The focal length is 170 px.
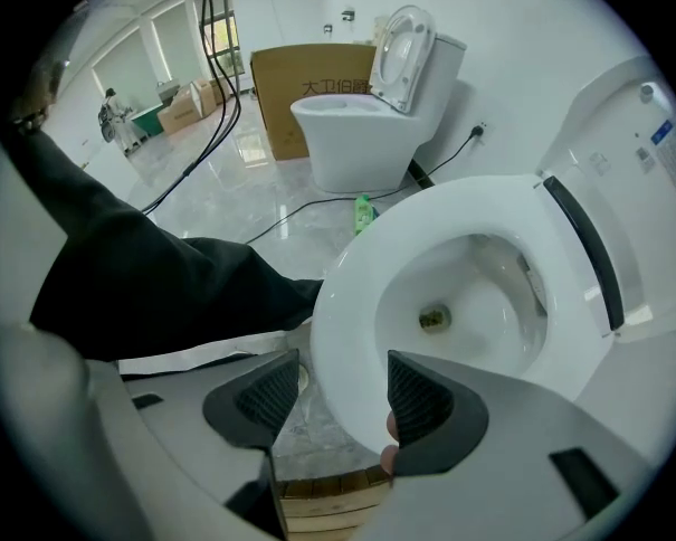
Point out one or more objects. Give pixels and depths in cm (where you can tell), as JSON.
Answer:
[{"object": "green bottle", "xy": [364, 212], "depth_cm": 74.8}, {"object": "lid", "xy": [626, 135]}, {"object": "seat ring", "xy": [346, 284]}]

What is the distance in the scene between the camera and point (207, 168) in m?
1.01

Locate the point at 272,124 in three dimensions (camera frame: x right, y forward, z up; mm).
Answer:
(-386, 764, 843)

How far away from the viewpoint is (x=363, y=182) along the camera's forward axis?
2.619 ft

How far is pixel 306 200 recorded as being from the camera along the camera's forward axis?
0.83 metres

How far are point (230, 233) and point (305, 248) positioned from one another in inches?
15.75

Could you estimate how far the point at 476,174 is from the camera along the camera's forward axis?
1.653 feet

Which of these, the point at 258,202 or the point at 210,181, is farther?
the point at 210,181

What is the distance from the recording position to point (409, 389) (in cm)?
6.7

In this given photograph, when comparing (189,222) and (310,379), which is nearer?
(310,379)

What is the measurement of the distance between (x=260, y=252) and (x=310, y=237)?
0.738ft

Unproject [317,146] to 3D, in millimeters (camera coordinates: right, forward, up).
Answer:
(-87, 618, 520)

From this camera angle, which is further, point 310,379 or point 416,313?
point 310,379

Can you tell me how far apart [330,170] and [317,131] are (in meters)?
0.20

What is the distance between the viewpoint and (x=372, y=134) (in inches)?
21.46

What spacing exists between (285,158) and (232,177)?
37.2cm

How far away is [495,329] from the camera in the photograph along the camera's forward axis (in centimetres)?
30.9

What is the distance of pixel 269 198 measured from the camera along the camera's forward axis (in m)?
0.84
